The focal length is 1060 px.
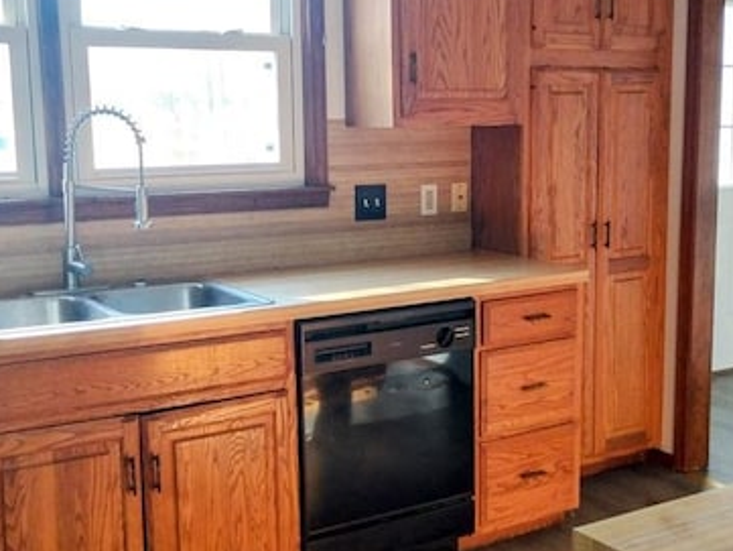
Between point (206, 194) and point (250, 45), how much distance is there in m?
0.51

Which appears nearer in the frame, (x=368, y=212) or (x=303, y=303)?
(x=303, y=303)

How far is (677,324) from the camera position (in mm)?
4050

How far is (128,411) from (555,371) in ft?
4.71

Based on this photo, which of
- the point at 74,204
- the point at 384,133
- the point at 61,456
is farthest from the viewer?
the point at 384,133

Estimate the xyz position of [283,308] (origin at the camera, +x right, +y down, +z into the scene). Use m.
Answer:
(-0.22, 0.09, 2.82)

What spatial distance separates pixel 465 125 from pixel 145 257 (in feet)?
3.68

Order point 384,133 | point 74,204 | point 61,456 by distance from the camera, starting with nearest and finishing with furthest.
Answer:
1. point 61,456
2. point 74,204
3. point 384,133

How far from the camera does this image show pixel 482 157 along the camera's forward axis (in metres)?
3.80

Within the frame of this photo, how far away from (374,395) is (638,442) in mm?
1539

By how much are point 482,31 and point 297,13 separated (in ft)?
1.98

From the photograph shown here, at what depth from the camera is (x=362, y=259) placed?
364 cm

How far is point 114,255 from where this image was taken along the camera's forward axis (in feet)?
10.5

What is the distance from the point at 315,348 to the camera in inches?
114

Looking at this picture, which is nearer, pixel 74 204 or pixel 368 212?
pixel 74 204

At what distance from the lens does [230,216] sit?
3.38 m

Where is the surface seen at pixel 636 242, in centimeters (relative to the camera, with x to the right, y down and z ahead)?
(103, -12, 398)

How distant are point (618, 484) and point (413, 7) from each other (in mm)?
1920

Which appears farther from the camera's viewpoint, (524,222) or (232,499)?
(524,222)

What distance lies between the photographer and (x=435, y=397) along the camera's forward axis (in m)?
3.16

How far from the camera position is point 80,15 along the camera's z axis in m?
3.13

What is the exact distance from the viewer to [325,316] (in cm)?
291

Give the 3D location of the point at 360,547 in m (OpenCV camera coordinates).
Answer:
(-0.02, 0.80, 3.08)
